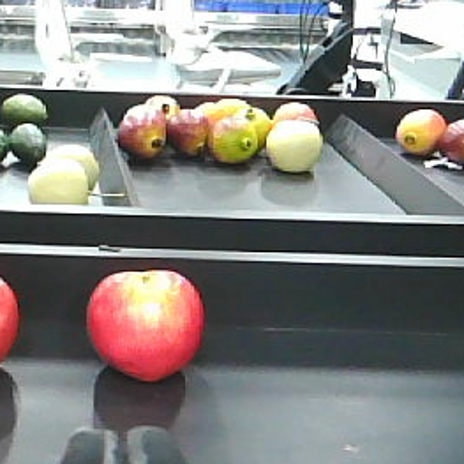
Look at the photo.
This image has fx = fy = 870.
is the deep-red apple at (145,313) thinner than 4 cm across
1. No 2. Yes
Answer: 1. No
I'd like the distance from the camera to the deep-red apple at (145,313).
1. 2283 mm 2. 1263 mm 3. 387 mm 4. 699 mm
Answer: 4. 699 mm
